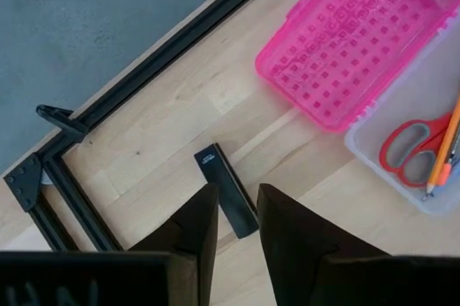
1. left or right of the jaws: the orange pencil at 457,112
right
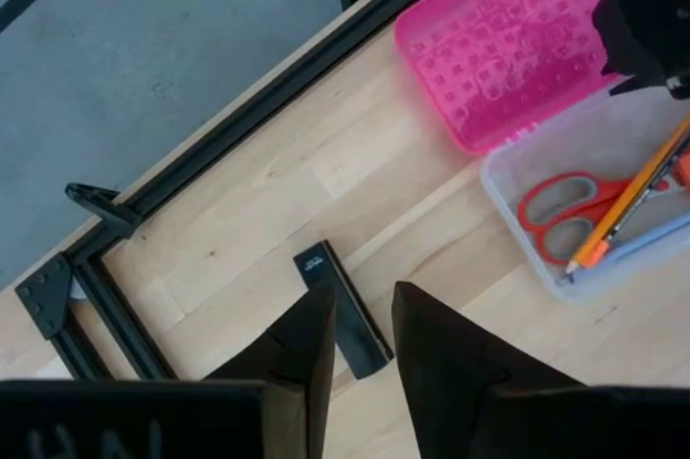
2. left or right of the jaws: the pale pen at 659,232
right
